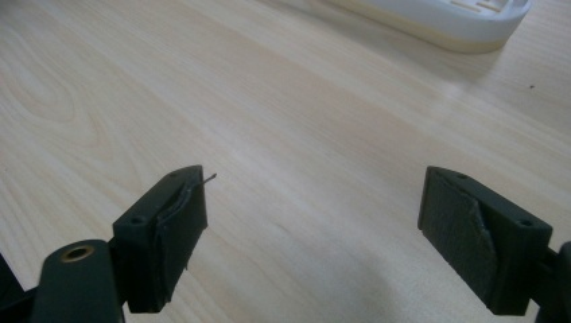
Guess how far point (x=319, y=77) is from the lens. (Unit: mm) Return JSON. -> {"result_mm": 198}
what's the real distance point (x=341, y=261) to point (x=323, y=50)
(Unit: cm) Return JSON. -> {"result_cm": 14.8}
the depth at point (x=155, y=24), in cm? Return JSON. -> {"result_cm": 23.6}
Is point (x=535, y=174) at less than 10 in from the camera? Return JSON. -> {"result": true}
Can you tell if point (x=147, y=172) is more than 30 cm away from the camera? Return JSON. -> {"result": false}
